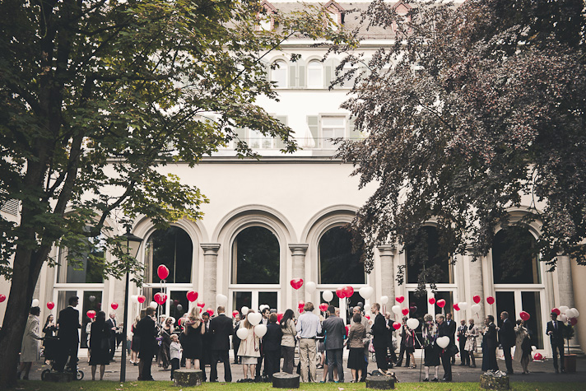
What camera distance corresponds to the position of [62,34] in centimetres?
1100

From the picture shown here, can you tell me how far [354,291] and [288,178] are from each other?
550 centimetres

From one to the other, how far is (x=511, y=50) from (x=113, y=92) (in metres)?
8.93

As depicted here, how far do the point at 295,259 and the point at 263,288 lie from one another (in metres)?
1.94

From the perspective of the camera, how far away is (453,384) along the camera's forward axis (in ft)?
40.5

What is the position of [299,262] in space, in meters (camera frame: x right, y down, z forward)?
(0.25, 2.76, 22.18)

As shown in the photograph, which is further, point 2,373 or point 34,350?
point 34,350

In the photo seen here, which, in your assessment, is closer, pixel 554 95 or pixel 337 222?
pixel 554 95

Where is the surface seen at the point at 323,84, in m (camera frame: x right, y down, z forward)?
(1.39, -5.12, 25.11)

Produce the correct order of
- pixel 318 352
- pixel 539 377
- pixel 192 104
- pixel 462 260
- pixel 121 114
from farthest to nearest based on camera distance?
pixel 462 260 > pixel 318 352 > pixel 539 377 > pixel 192 104 > pixel 121 114

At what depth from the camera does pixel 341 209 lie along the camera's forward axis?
73.9ft

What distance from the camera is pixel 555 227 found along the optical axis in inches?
374

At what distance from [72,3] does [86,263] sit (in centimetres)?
1465

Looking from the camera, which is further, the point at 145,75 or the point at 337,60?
the point at 337,60

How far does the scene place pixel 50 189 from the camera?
11352mm

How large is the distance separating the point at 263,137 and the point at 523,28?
12.9m

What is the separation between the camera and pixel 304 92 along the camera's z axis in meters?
25.0

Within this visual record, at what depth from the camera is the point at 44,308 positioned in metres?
22.2

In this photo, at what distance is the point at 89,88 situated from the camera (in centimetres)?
1165

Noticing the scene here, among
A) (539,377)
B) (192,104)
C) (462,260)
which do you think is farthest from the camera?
(462,260)

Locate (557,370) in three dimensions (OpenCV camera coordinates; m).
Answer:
(7.67, 5.08, 15.70)

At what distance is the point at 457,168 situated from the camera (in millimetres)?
13040

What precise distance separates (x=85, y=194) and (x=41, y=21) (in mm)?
12340
